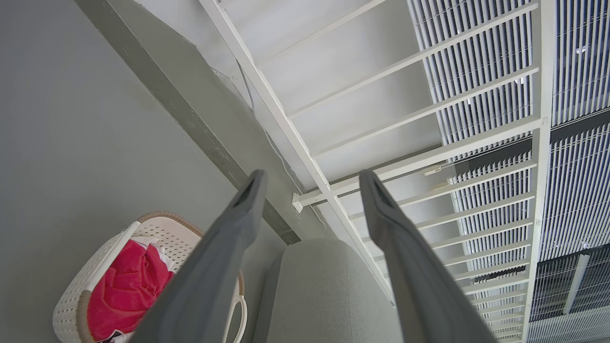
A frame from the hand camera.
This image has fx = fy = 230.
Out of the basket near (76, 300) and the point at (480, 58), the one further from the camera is the point at (480, 58).
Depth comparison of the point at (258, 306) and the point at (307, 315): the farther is the point at (258, 306).
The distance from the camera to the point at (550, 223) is 110.8 cm.
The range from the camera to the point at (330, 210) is 135.5 cm.
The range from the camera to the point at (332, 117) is 108.0 cm.
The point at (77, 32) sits 51.2 cm from the camera.
